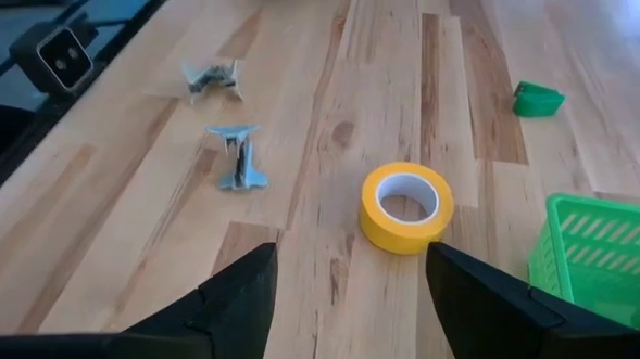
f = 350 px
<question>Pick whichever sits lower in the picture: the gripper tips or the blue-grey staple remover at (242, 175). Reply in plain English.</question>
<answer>The gripper tips are lower in the picture.</answer>
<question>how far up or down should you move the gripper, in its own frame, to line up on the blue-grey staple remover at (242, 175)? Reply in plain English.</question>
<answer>Move 24 mm down.</answer>
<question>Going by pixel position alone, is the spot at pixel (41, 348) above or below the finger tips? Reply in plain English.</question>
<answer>The spot at pixel (41, 348) appears below the finger tips in the shot.</answer>
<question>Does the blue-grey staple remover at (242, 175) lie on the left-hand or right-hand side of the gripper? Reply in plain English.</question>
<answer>Left!</answer>
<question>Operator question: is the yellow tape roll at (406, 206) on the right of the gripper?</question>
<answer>yes</answer>
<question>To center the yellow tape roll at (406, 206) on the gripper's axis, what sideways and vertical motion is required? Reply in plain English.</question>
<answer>Go 50 mm right and 44 mm down.</answer>
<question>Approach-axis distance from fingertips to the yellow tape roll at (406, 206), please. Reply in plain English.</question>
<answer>About 146 mm.</answer>
